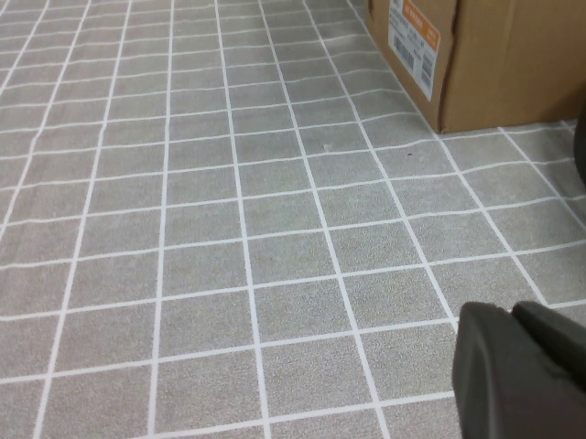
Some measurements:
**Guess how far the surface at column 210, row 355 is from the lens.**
About 10.5 in

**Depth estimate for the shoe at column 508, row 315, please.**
About 4.0 in

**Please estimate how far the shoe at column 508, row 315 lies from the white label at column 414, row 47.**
About 14.3 in

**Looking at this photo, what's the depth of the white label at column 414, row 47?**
About 16.8 in

